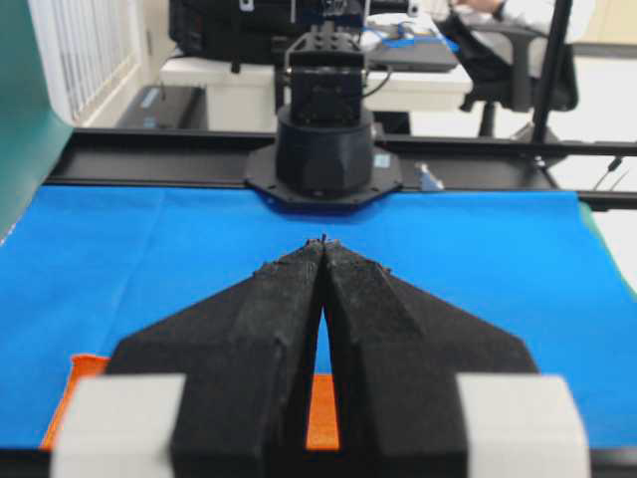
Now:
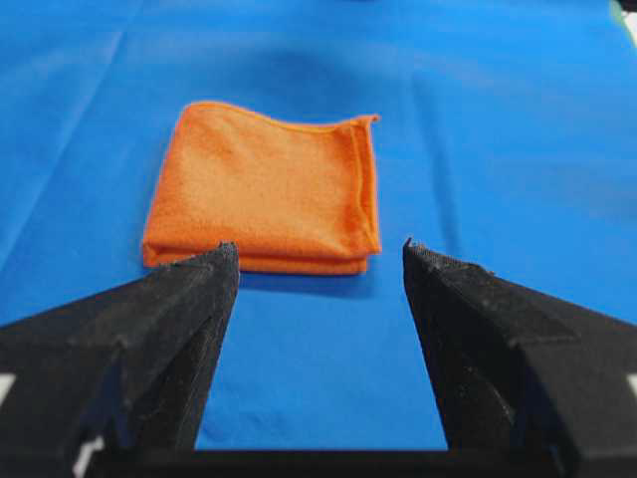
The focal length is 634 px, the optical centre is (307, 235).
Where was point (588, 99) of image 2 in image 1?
[569, 310]
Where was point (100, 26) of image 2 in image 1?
[106, 272]
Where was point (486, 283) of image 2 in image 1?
on the gripper
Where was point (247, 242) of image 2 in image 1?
out of view
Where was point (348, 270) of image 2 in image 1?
out of view
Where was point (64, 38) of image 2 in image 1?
[73, 288]
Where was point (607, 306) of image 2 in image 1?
out of view
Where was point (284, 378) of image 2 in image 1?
out of view
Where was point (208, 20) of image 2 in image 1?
[206, 257]
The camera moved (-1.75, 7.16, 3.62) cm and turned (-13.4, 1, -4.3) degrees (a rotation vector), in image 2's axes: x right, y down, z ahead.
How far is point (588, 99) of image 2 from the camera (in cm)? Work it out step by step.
In image 1: (569, 310)
Lens distortion: small
Corrected for the turn = (569, 310) rotated by (13.4, -1, 4.3) degrees = (554, 180)
Disparity in y = 180 − 99 = 81 px
Pixels from centre = 180 − 235 = -55 px
Depth = (focal length × move down − pixels from centre × move ahead) / disparity = (634 × 7.16 − (-55) × 3.62) / 81 = (4539.44 − (-199.1)) / 81 = 4738.54 / 81 = 58.5 cm
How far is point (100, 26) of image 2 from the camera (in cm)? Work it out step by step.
In image 1: (106, 272)
Lens distortion: small
Corrected for the turn = (106, 272) rotated by (13.4, -1, 4.3) degrees = (94, 106)
Disparity in y = 106 − 26 = 80 px
Pixels from centre = 106 − 235 = -129 px
Depth = (focal length × move down − pixels from centre × move ahead) / disparity = (634 × 7.16 − (-129) × 3.62) / 80 = (4539.44 − (-466.98)) / 80 = 5006.42 / 80 = 62.6 cm
